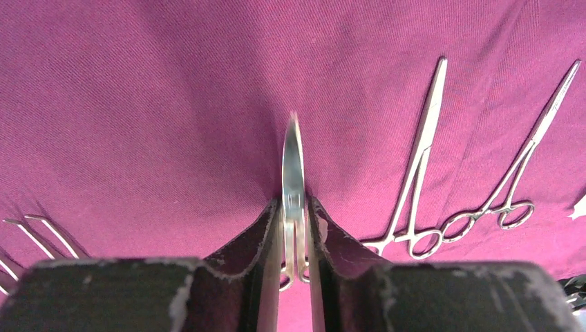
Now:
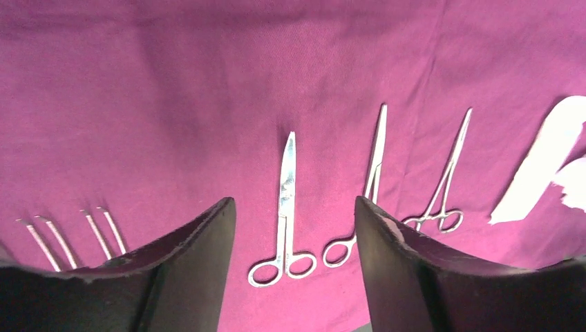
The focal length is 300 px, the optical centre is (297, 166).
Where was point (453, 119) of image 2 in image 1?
[547, 79]
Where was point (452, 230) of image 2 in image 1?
[516, 225]
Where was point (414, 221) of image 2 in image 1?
[467, 216]
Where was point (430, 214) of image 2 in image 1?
[490, 207]
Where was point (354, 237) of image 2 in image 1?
[387, 237]
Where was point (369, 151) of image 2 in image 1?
[414, 130]
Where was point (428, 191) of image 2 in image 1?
[492, 179]
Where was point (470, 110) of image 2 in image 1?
[576, 64]
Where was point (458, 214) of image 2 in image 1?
[528, 206]
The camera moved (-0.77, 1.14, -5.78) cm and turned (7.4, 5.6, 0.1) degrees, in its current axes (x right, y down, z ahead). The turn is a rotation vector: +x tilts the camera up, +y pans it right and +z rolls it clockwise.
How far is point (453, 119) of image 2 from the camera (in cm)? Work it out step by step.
Same point in image 1: (547, 79)
Lens distortion: small
Without the rotation = (547, 79) rotated by (-7.4, -5.6, -0.1) degrees = (495, 124)
Parallax in x = 495 - 453 = 42 px
Pixels from centre = 495 - 297 = 198 px
Depth = (focal length · move right - pixels from centre · move ahead) / parallax = (300 · (-0.77) - 198 · (-5.78)) / 42 = (-231 - (-1144.44)) / 42 = 913.44 / 42 = 21.7 cm
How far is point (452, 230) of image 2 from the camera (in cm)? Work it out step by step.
Same point in image 1: (516, 225)
Lens distortion: small
Without the rotation = (516, 225) rotated by (-7.4, -5.6, -0.1) degrees = (480, 261)
Parallax in y = 261 - 230 = 31 px
Pixels from centre = 261 - 166 = 95 px
Depth = (focal length · move down - pixels from centre · move ahead) / parallax = (300 · 1.14 - 95 · (-5.78)) / 31 = (342 - (-549.1)) / 31 = 891.1 / 31 = 28.7 cm
